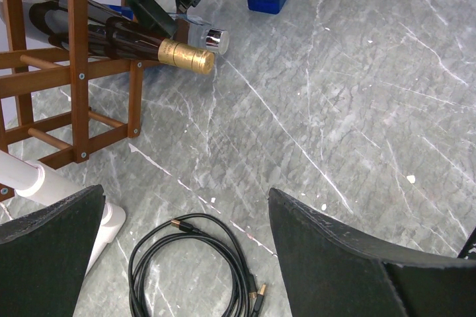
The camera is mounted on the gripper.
Is the silver-capped bottle seen at <208, 39> located at the right of the gripper, in this picture? (Y/N)

Y.

Which way should I jog the tool to line it up with the rack seen at <79, 79>, left or right?

Left.

How far must you still advance to be level with the silver-capped bottle seen at <208, 39> (centimeters)?

30.9 centimetres.

Given the gripper's current pointing direction, how far ahead of the fingertips is the rack seen at <79, 79> (centimeters)?

20.5 centimetres.

